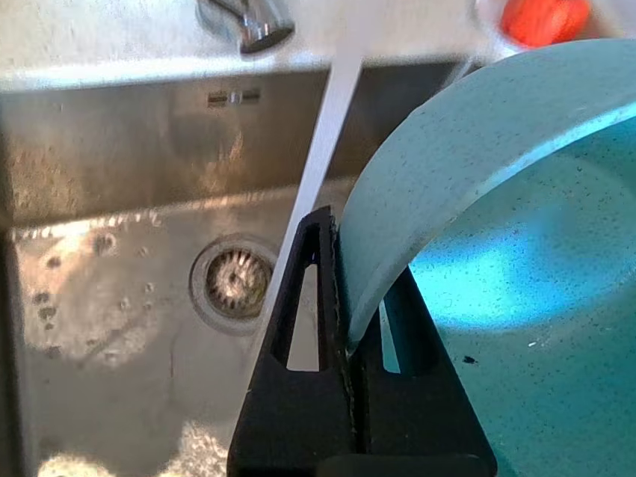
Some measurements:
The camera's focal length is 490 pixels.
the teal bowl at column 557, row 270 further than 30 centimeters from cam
no
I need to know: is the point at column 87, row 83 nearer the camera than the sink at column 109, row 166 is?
yes
